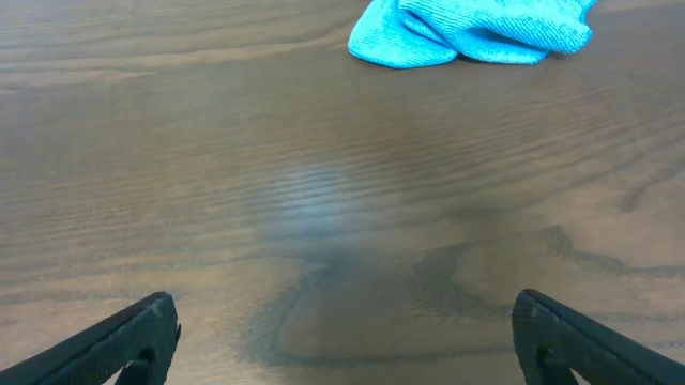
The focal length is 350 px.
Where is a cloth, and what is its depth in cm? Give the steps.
Pixel: (412, 33)
Opposite edges: (351, 34), (591, 34)
Size in pixels = 591 - 351 = 240 px
True size ≈ 16.6 cm
Depth = focal length · true size / size in pixels = 350 · 16.6 / 240 = 24.2 cm
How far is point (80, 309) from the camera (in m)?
0.180
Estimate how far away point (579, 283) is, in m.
0.183
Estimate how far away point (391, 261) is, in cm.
19.1
